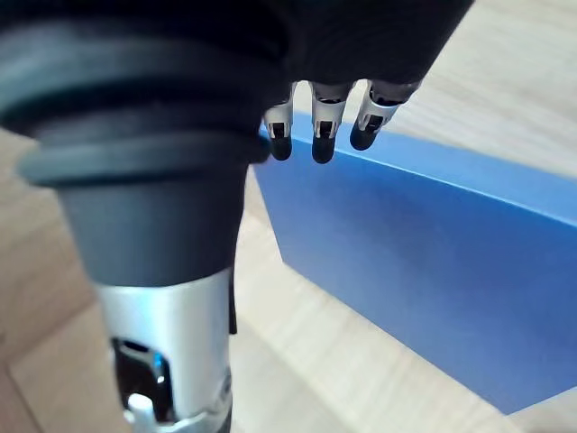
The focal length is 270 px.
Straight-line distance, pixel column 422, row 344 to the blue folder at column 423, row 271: 14.2 centimetres.
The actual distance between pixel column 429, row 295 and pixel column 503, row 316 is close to 4.9 centimetres.
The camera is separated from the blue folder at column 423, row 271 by 20.9 centimetres.
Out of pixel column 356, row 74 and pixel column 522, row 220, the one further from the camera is pixel column 522, row 220.
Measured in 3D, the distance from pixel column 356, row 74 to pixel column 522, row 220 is 11.8 centimetres.
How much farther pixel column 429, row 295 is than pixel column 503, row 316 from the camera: 3.7 centimetres.
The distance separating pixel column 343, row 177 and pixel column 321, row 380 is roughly 28.0 centimetres.
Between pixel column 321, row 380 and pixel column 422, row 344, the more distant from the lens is pixel column 321, row 380.
